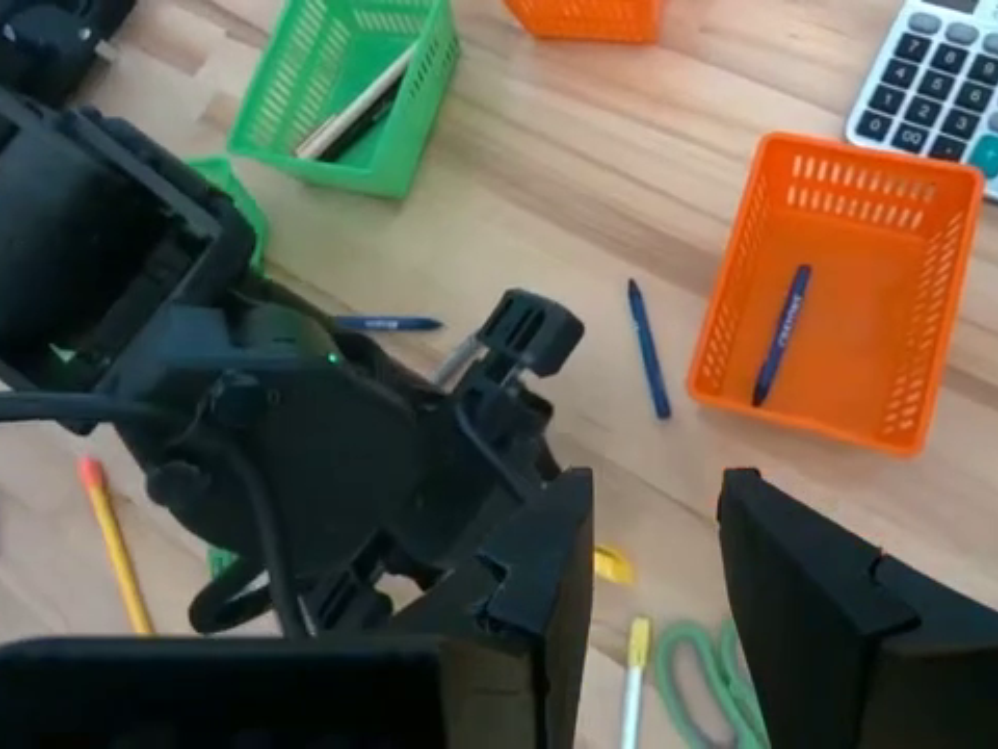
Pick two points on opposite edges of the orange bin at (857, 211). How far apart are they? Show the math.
Actual size ≈ 11.4 cm
Opposite edges: (724, 258), (956, 316)
Size in pixels = √((956 - 724)² + (316 - 258)²) = 239 px
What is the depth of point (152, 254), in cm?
20.7
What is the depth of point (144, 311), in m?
0.20
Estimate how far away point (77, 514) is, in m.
0.45
